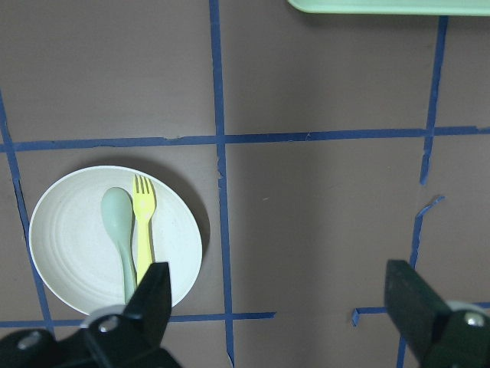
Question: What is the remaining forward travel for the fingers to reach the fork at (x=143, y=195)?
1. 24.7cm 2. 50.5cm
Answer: 1

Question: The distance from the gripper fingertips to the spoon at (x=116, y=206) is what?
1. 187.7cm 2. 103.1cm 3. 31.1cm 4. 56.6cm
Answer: 3

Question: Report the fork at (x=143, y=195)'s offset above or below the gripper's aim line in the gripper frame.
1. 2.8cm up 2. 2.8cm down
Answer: 2

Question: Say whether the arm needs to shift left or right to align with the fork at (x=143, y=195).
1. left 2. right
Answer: 1

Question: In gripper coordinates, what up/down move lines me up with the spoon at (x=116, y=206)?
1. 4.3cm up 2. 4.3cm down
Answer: 2

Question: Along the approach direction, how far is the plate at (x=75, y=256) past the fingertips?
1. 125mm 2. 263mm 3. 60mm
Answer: 2

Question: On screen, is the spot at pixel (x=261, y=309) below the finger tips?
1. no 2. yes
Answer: 2

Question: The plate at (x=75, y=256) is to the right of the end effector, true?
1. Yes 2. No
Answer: 2

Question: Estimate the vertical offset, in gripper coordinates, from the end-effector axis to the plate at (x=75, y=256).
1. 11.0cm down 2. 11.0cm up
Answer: 1

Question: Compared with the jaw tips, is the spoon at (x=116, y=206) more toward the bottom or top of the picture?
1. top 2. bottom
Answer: 1

